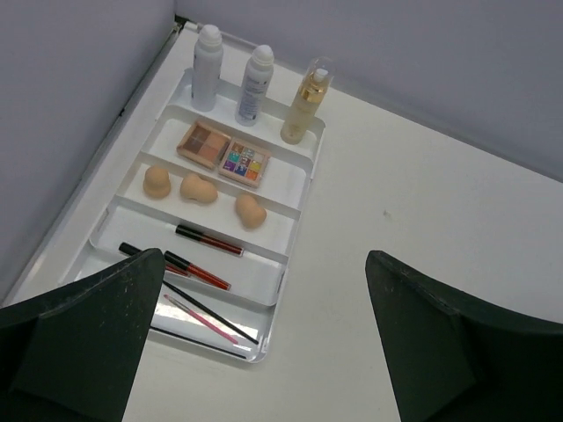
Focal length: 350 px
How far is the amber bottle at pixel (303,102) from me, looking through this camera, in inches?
roughly 21.3 in

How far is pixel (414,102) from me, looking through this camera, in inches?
roughly 29.9 in

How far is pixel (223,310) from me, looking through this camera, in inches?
roughly 18.8 in

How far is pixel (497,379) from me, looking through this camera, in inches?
roughly 2.4 in

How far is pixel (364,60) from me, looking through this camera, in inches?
roughly 27.6 in

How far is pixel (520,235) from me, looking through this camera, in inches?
roughly 26.9 in

